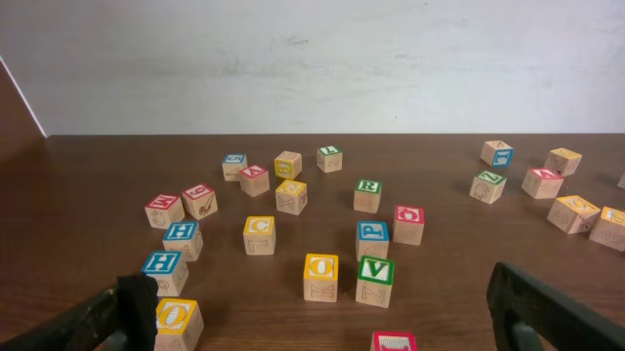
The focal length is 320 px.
How far does the arm still need to advance before the fingertips are even with the yellow-faced cube at [291, 198]?
a) 26.8 cm
b) 12.2 cm
c) 5.6 cm
Answer:
a
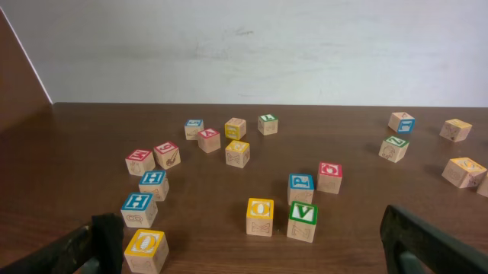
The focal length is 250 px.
How far does the arm still need to advance before the fingertips are even with the yellow-faced cube at [465, 172]?
a) 21.5 cm
b) 10.6 cm
Answer:
a
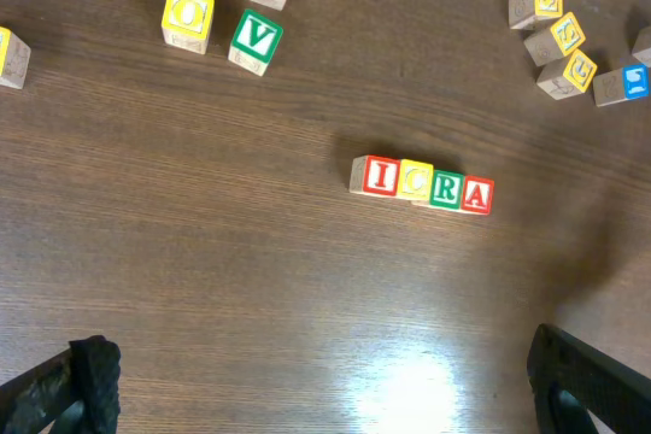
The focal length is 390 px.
How far does the arm still need to advance before the fingertips are even with the wooden block at [553, 42]?
a) 149.3 cm
b) 31.7 cm
c) 14.6 cm
d) 68.8 cm
Answer:
b
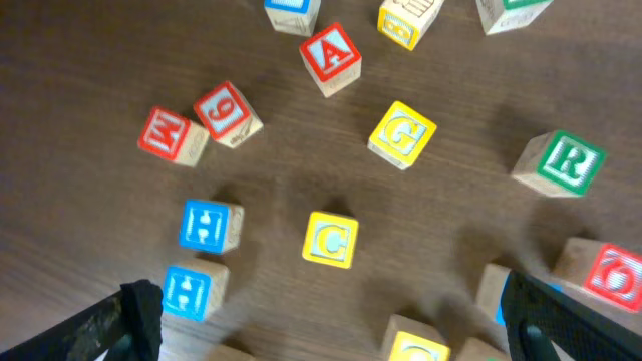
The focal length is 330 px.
How far does the arm still need to advance before the fingertips are even with the wooden block at [224, 110]?
a) 14.3 cm
b) 3.6 cm
c) 7.2 cm
d) 1.8 cm
Answer:
a
